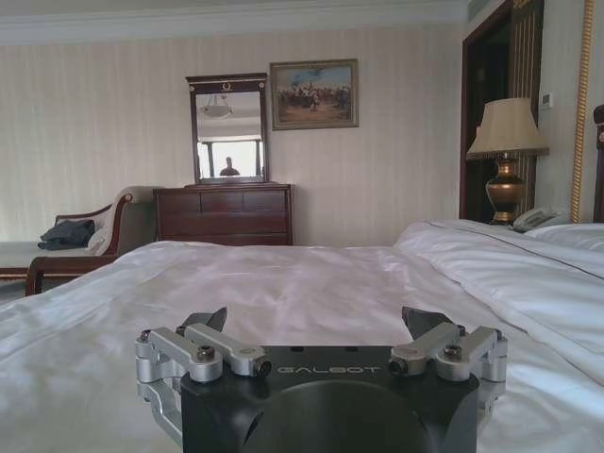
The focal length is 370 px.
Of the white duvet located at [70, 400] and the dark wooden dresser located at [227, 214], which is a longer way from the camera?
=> the dark wooden dresser
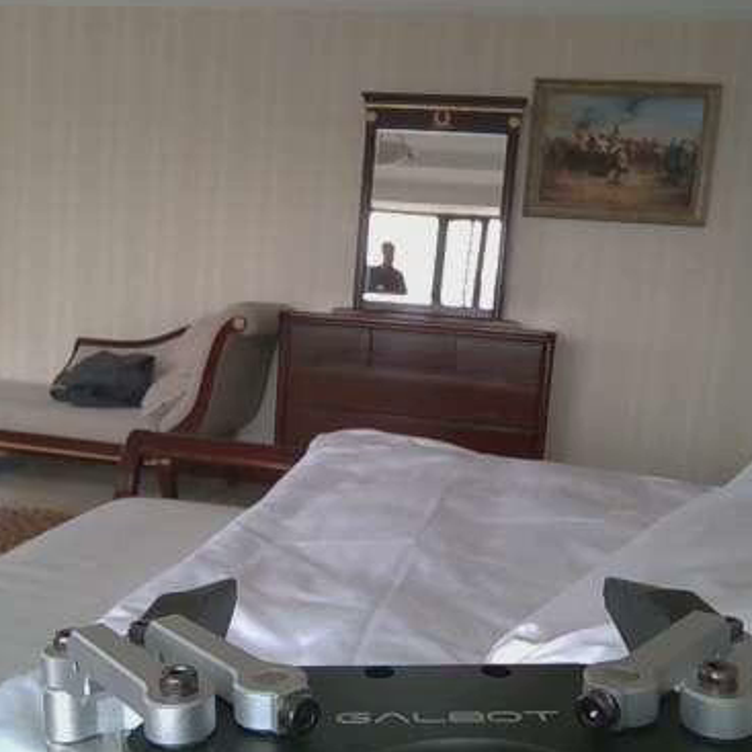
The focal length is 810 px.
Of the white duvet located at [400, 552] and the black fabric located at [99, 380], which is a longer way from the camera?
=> the black fabric
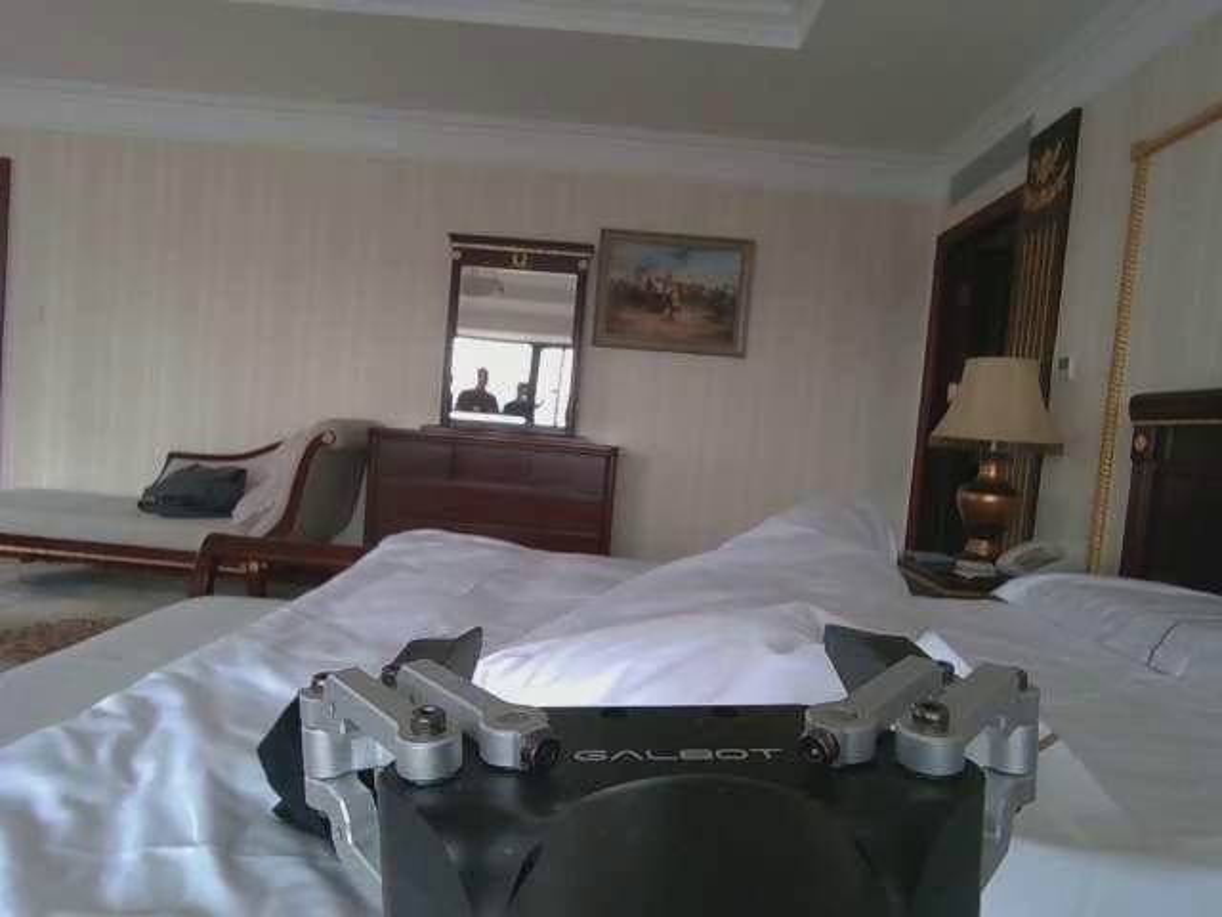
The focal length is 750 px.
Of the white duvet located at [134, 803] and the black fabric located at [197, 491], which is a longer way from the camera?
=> the black fabric
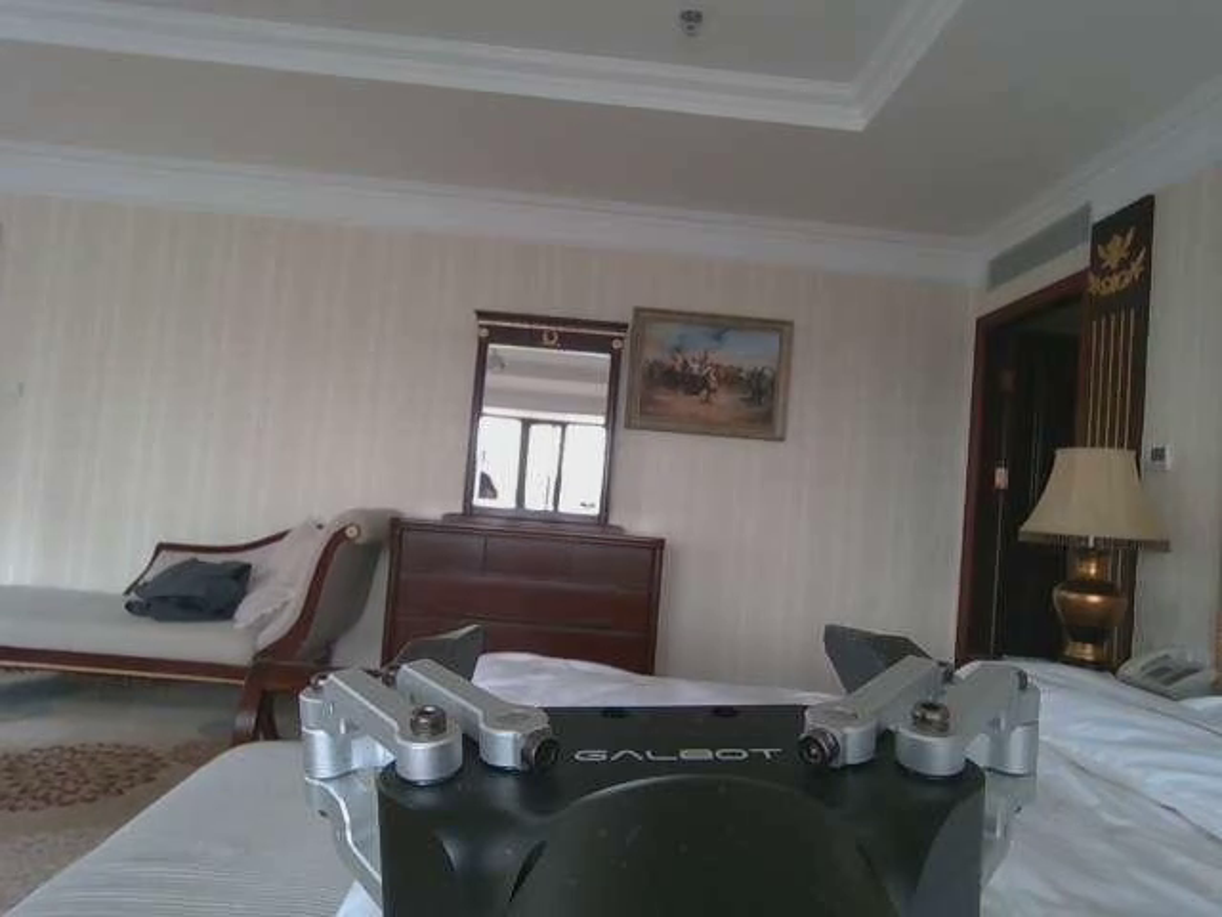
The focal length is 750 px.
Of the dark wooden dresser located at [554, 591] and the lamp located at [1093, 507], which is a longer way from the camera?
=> the dark wooden dresser
